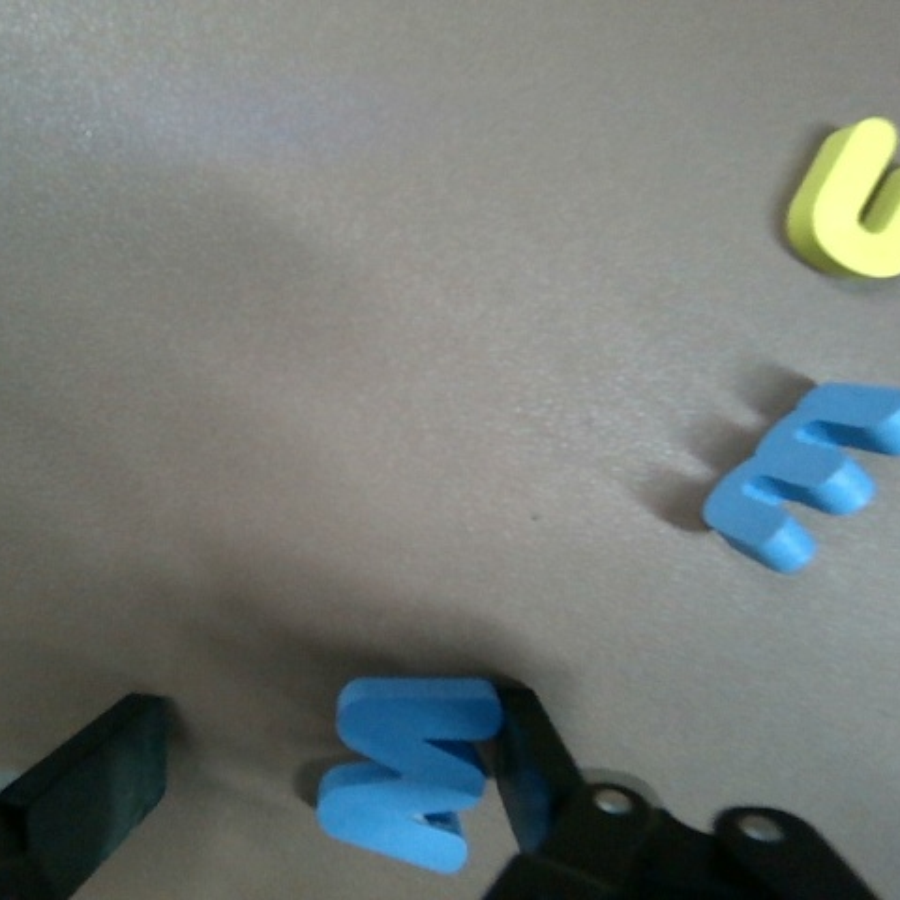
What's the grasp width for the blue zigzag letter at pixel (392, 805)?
around 0.027 meters
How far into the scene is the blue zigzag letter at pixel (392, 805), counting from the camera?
around 0.141 meters
